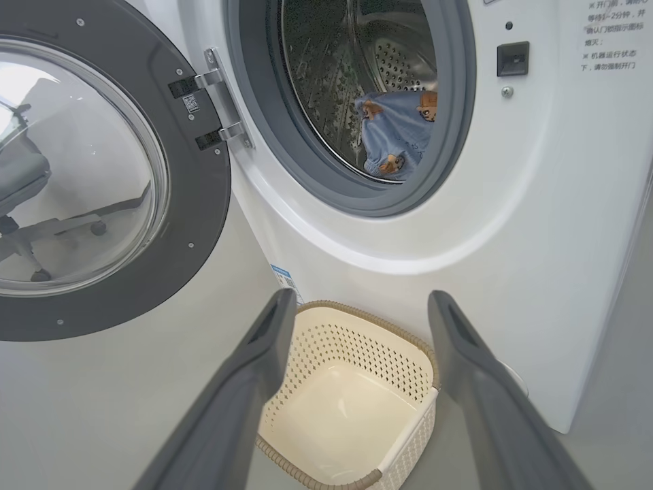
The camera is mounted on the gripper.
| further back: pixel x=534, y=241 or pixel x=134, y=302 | pixel x=134, y=302 |
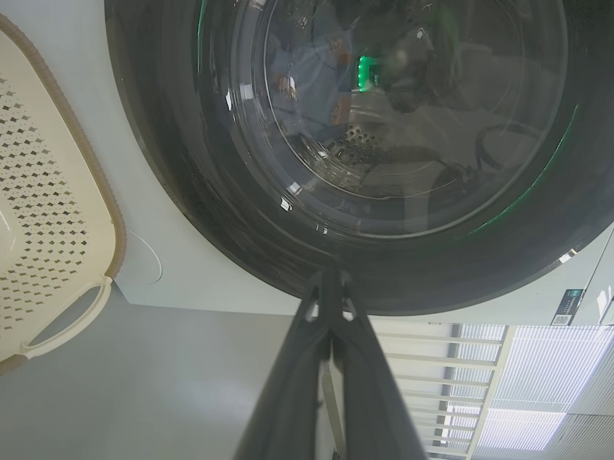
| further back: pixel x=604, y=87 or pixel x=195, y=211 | pixel x=195, y=211 |
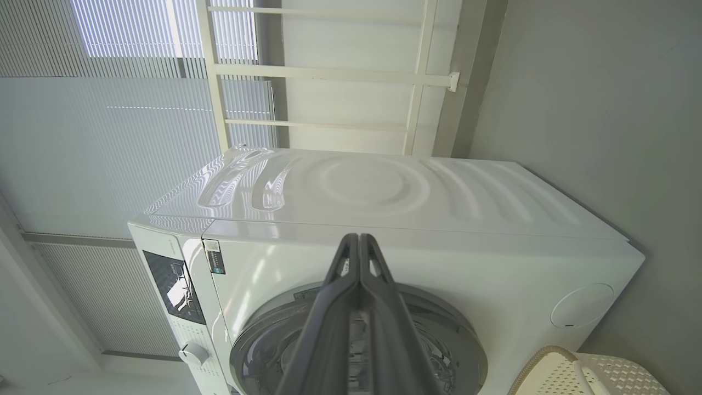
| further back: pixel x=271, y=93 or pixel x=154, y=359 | pixel x=154, y=359 |
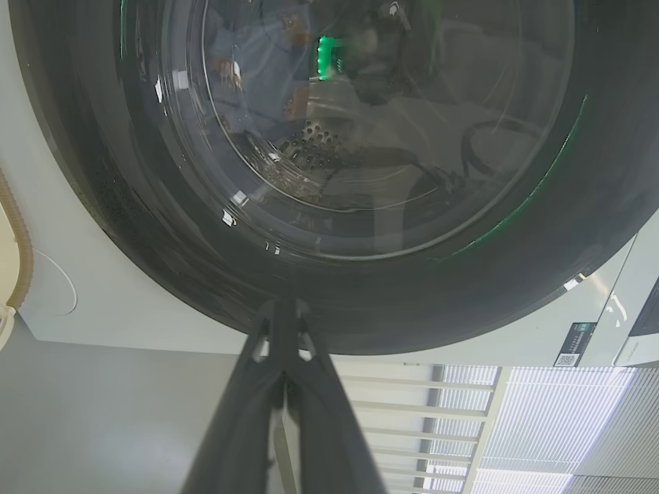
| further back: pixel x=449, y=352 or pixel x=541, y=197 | pixel x=449, y=352 |
